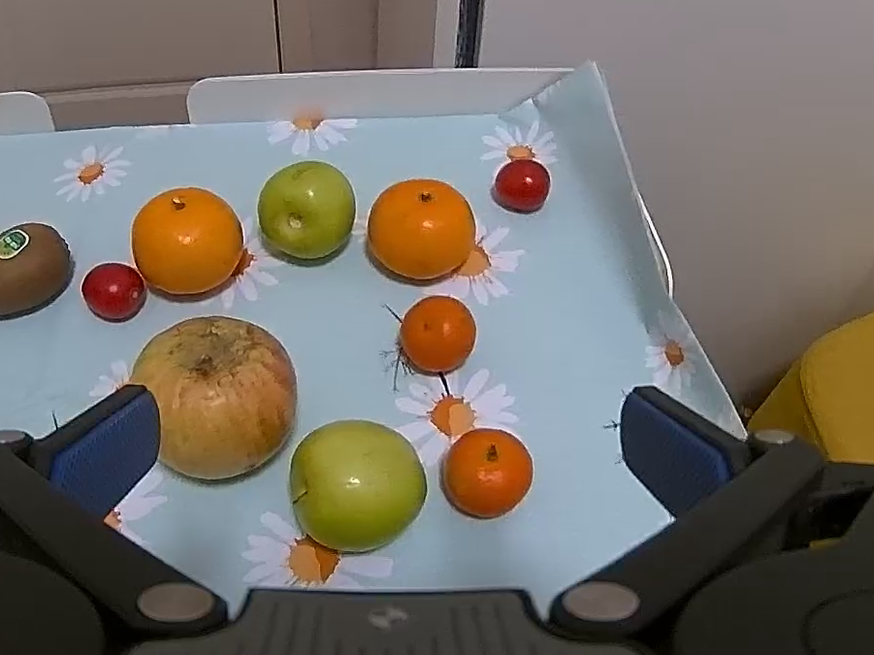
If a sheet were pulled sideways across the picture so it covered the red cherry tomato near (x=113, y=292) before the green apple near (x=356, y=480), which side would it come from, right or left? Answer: Left
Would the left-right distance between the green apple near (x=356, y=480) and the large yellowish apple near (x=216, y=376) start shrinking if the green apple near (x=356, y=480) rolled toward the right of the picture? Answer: No
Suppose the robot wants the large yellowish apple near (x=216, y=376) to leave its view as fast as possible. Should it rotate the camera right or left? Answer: Right
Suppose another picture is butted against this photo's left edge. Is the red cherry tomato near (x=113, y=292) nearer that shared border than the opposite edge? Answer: Yes
